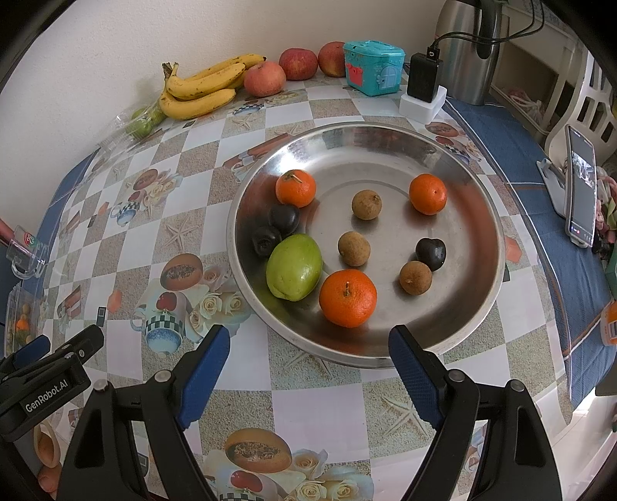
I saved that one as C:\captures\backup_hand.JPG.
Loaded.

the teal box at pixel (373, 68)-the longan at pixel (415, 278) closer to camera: longan
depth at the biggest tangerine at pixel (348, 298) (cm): 14.7
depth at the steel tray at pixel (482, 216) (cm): 16.6
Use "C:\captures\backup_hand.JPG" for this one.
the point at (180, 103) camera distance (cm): 31.6
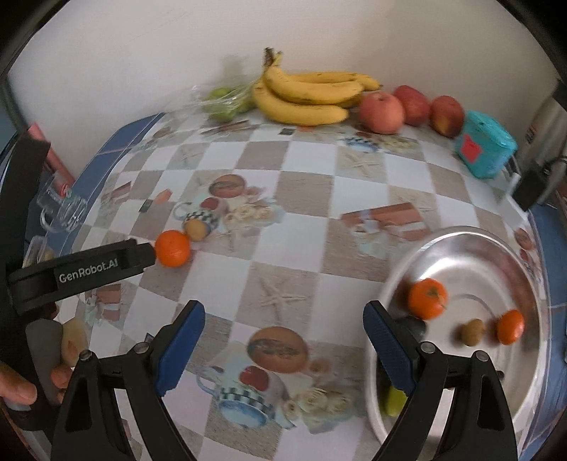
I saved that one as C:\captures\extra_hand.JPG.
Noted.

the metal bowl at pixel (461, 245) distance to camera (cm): 16.3
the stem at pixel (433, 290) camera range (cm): 14.2
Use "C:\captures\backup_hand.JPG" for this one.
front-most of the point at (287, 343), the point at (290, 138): point at (287, 343)
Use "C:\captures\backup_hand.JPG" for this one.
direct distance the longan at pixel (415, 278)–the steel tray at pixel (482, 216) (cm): 9.6
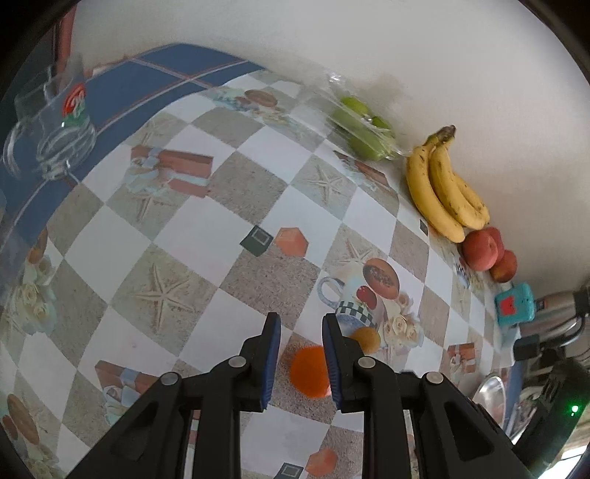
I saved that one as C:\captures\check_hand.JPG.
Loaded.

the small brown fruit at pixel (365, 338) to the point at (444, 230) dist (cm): 23.6
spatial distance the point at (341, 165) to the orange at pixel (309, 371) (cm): 23.6
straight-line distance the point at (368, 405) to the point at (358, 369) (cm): 1.5
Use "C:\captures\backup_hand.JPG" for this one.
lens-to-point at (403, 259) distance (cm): 18.6
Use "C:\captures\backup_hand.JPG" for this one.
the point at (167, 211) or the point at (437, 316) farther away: point at (167, 211)
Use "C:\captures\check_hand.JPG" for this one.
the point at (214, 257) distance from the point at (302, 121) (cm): 23.4
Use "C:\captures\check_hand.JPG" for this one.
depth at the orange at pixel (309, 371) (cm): 14.3
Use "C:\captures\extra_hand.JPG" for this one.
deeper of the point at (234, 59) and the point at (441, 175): point at (234, 59)
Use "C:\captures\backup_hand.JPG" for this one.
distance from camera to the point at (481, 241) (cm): 16.5
